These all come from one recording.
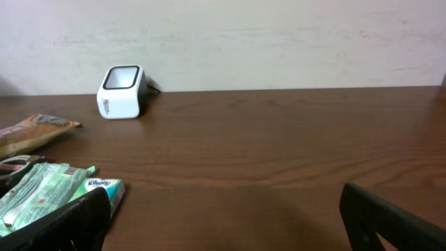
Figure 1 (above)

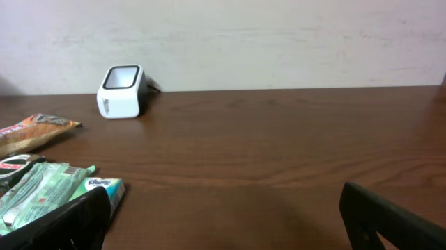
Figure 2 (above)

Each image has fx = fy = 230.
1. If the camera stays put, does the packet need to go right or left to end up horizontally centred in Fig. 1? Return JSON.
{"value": "right"}
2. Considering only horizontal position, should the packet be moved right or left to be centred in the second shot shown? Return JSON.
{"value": "right"}
